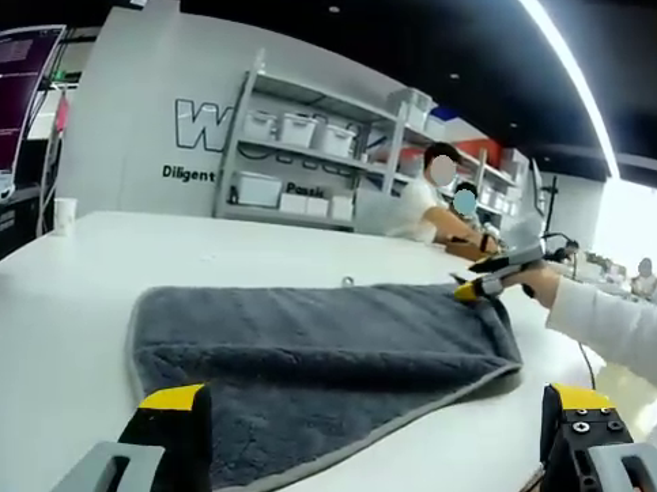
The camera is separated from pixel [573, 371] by 0.27 m.
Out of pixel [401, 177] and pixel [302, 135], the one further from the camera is pixel [401, 177].
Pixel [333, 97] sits 2.39 m from the camera.
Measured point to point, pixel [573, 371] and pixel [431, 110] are 4.35 m apart.
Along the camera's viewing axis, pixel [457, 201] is 2.32 m out.
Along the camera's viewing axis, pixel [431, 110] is 3.81 m out.
